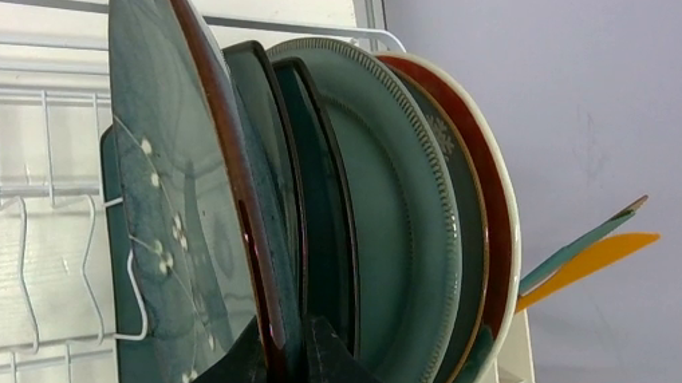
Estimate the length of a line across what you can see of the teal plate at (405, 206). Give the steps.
Physical span ≈ 15.7 cm
Opposite edges: (337, 40), (436, 373)
Apparent span = √((436 - 337)² + (373 - 40)²) = 347 px
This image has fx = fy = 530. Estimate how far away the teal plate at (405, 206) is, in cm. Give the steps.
Distance = focal length · physical span / apparent span = 530 · 15.7 / 347 = 24.0 cm
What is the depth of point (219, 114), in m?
0.116
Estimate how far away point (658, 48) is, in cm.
31.0
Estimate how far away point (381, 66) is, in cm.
22.9
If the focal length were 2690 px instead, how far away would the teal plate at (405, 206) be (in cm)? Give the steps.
Distance = focal length · physical span / apparent span = 2690 · 15.7 / 347 = 121.7 cm
